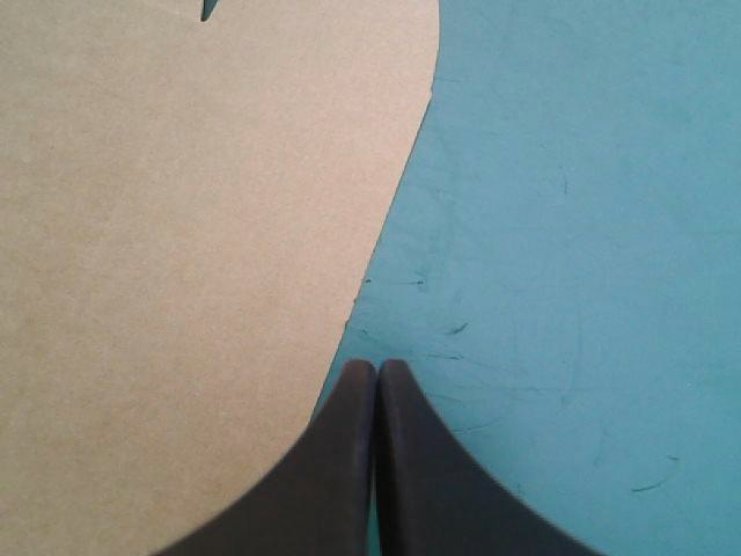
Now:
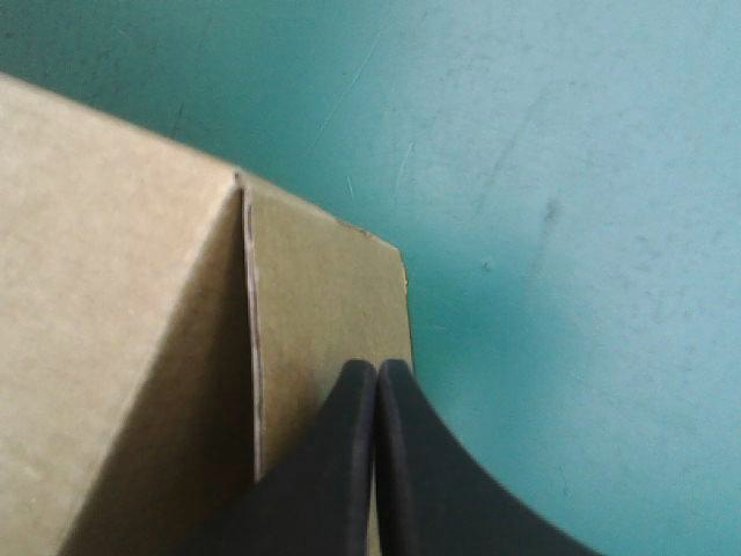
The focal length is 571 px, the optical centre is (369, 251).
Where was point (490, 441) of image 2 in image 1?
[479, 141]
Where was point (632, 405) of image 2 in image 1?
[623, 96]
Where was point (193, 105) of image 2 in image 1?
out of view
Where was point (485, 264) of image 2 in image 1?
out of view
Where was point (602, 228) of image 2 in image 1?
out of view
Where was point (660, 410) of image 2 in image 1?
[651, 99]
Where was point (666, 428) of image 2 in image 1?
[658, 115]
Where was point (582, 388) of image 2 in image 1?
[573, 82]
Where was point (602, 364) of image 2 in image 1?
[591, 58]
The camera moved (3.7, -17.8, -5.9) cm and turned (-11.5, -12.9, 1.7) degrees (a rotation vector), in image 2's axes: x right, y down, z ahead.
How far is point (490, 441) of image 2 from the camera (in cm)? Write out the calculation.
In image 1: (479, 141)
Lens distortion: small
Without the rotation = (479, 141) rotated by (11.5, 12.9, -1.7) degrees = (628, -4)
Disparity in y = -4 − 441 = -445 px
Pixels from centre = -4 − 251 = -255 px
Depth = (focal length × move down − pixels from centre × move ahead) / disparity = (571 × (-17.8) − (-255) × (-5.9)) / (-445) = (-10163.8 − 1504.5) / (-445) = -11668.3 / (-445) = 26.2 cm
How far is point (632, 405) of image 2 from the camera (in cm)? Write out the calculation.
In image 1: (623, 96)
Lens distortion: small
Without the rotation = (623, 96) rotated by (11.5, 12.9, -1.7) degrees = (823, -83)
Disparity in y = -83 − 405 = -488 px
Pixels from centre = -83 − 251 = -334 px
Depth = (focal length × move down − pixels from centre × move ahead) / disparity = (571 × (-17.8) − (-334) × (-5.9)) / (-488) = (-10163.8 − 1970.6) / (-488) = -12134.4 / (-488) = 24.9 cm
